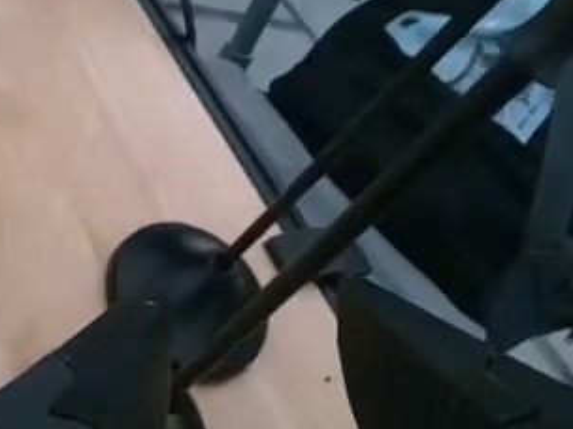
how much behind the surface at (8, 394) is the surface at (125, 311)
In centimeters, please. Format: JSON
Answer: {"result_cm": 2.6}
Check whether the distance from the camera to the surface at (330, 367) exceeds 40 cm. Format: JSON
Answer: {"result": false}
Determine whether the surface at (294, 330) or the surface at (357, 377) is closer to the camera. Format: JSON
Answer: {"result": "surface at (357, 377)"}
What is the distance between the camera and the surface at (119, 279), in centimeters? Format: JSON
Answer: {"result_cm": 22.4}
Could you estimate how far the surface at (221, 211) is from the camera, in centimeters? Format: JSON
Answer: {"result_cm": 29.4}
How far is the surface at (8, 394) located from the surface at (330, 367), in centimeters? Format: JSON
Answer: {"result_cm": 22.4}
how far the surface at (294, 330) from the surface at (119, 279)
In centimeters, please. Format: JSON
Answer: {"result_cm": 8.8}
